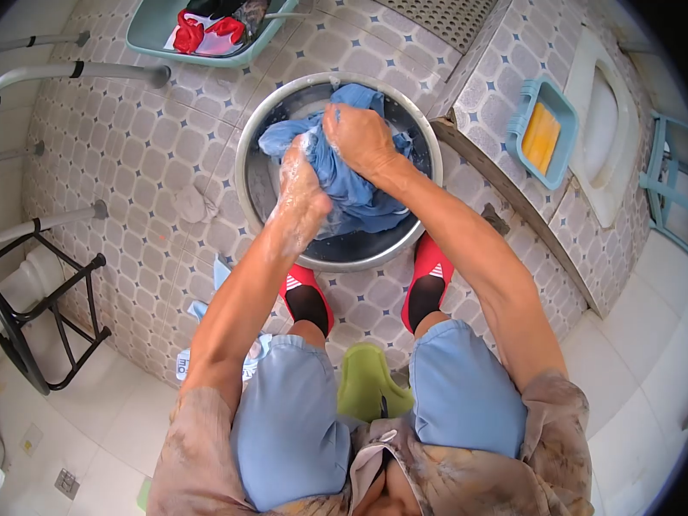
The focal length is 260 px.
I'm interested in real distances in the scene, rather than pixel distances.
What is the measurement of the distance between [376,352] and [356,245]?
0.308 meters

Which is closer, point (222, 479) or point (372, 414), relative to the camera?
point (222, 479)

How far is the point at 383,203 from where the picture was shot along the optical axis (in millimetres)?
379

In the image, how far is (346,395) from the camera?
0.548 meters

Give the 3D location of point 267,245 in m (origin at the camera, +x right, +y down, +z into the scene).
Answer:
(-0.090, -0.015, 0.301)

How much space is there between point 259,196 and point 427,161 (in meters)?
0.292

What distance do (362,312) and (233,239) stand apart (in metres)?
0.338

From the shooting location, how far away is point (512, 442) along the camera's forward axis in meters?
0.133

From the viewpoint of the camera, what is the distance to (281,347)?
1.003 feet

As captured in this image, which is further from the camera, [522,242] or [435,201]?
[522,242]

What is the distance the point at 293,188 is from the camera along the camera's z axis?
0.301m

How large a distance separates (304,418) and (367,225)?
321mm

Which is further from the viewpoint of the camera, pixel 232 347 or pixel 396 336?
pixel 396 336

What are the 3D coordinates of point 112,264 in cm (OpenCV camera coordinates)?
(-64.8, 0.7, 53.1)

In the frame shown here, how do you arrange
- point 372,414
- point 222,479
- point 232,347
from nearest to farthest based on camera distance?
1. point 222,479
2. point 232,347
3. point 372,414

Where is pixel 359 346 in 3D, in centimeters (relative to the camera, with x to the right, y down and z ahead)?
(4.2, 22.8, 65.8)

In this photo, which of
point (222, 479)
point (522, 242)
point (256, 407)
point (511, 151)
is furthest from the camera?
point (522, 242)

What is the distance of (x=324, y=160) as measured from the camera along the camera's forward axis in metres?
0.310

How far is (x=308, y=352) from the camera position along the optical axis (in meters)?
0.330

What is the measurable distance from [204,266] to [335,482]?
0.542 meters

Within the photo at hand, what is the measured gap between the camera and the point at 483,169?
0.460 m

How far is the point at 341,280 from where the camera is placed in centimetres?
57.8

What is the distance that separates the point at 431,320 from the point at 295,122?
1.264ft
